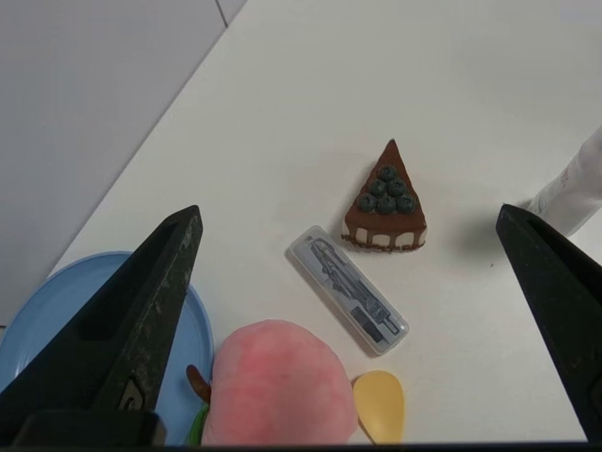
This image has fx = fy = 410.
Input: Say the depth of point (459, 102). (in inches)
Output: Close to 16.2 inches.
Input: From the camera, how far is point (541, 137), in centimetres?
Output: Looks like 38.3 centimetres.
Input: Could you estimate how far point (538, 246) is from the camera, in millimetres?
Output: Roughly 97 millimetres.
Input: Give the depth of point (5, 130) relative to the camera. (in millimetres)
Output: Approximately 330 millimetres.
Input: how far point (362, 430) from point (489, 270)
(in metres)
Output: Straight line: 0.172 metres.
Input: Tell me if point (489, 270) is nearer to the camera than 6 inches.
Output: No
